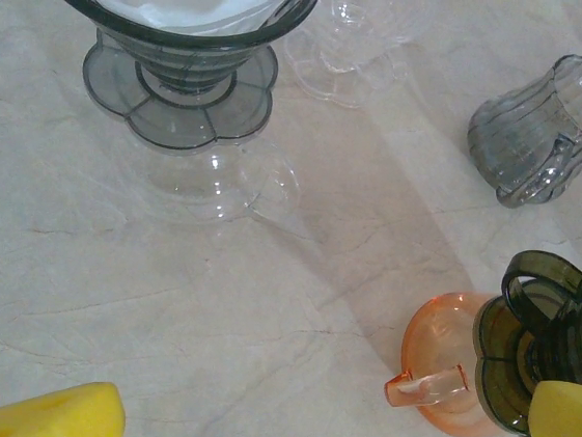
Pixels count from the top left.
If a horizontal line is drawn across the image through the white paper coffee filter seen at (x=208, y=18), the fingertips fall below it.
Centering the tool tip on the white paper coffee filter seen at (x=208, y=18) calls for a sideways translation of 1.5 inches left.
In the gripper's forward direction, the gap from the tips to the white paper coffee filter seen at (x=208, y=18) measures 3.1 inches.
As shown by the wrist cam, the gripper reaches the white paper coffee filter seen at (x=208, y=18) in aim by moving up.
